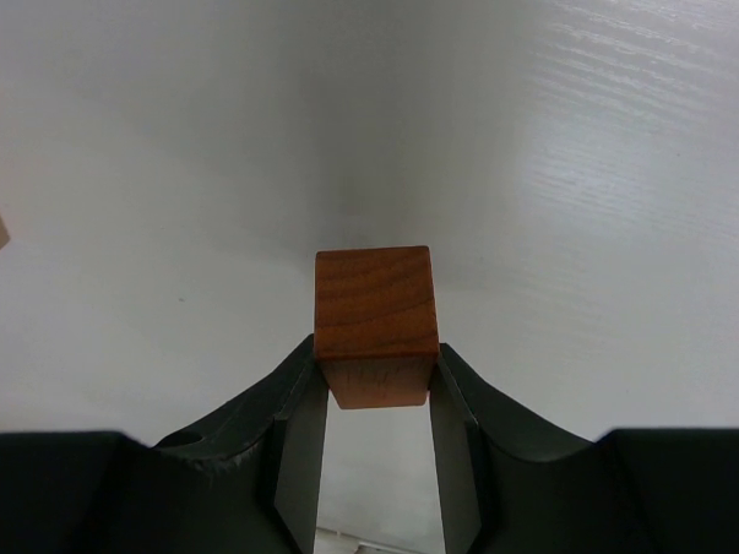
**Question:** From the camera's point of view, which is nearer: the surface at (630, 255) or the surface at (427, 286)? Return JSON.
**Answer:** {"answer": "surface at (427, 286)"}

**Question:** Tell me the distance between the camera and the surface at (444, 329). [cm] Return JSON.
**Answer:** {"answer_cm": 20}

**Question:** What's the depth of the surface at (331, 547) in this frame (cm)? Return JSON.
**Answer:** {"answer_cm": 41}

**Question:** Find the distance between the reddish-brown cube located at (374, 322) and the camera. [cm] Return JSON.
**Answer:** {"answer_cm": 12}

